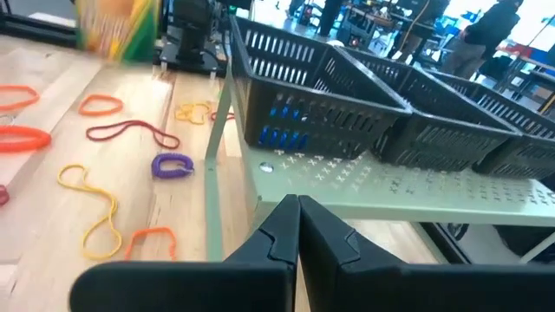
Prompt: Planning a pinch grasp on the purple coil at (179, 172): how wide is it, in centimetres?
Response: 5.1 cm

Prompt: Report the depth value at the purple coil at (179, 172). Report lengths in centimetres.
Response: It's roughly 36.5 cm from the lens.

